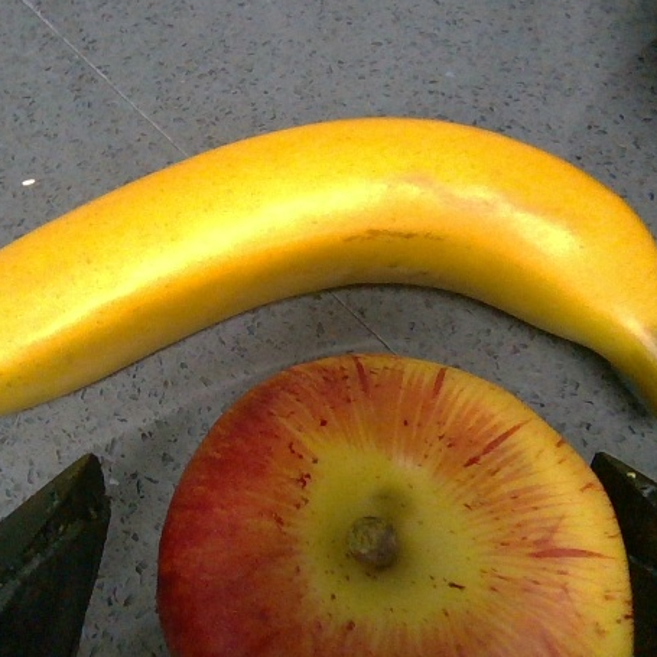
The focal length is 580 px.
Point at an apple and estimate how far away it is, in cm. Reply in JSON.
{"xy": [380, 520], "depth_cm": 7.2}
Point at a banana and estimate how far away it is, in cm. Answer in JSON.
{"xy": [264, 218], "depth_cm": 12.5}
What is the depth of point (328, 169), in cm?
12.6
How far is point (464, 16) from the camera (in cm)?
20.3
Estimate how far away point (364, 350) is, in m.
0.149
